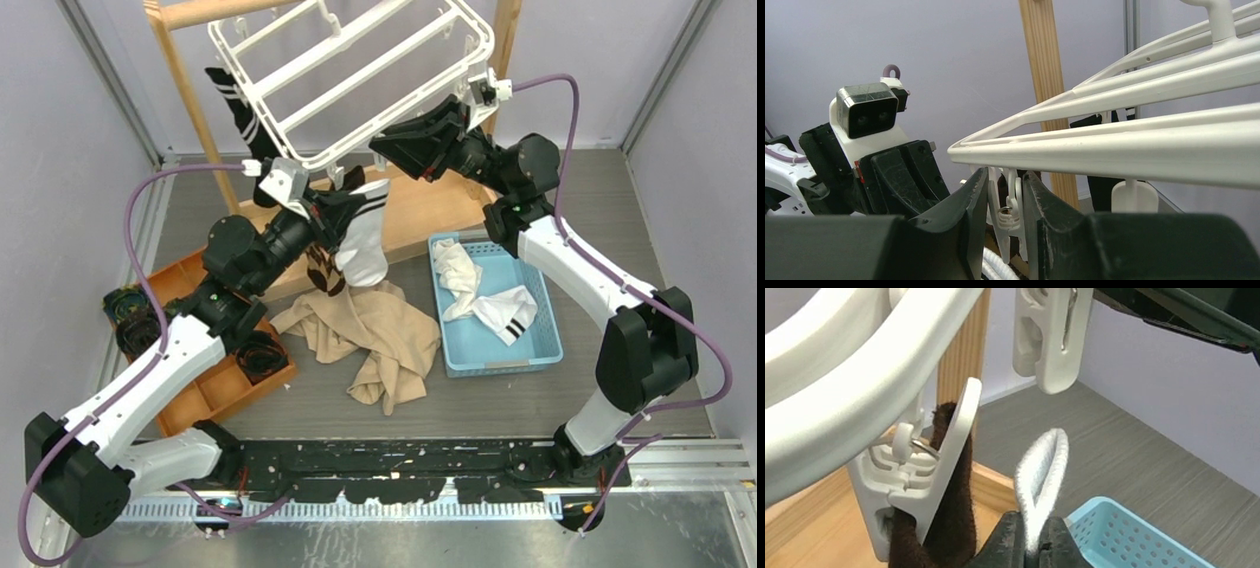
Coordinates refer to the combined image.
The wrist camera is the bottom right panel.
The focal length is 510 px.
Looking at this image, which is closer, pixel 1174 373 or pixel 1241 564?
pixel 1241 564

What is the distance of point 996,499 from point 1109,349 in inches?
16.12

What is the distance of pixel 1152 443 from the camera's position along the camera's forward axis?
0.83 m

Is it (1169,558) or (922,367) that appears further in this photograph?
(1169,558)

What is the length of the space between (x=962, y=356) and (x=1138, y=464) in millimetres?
375

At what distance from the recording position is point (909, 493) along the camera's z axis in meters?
0.14

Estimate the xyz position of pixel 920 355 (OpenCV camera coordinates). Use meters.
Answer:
(-0.016, -0.013, 0.093)

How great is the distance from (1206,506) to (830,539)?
1.675 feet

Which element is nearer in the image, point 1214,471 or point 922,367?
point 922,367

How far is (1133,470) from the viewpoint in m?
0.76

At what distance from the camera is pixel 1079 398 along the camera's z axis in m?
0.91

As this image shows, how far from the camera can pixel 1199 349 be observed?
78.7cm

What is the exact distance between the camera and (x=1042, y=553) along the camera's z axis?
0.353 feet

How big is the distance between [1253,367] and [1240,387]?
38 millimetres

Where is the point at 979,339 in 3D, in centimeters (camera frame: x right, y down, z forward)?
(-3.2, -8.8, 51.5)

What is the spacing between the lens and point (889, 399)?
8.8 cm

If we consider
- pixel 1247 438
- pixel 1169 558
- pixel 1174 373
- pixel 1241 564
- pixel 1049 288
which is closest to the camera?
pixel 1049 288

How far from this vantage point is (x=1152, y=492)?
2.389ft

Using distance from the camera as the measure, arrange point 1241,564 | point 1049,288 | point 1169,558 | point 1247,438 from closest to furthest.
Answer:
1. point 1049,288
2. point 1169,558
3. point 1241,564
4. point 1247,438

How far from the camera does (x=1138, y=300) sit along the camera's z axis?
182 millimetres

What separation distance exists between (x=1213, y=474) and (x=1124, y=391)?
0.22 meters

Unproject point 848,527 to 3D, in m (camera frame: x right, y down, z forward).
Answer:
(-0.189, 0.116, 0.591)

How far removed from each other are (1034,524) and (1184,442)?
0.77m
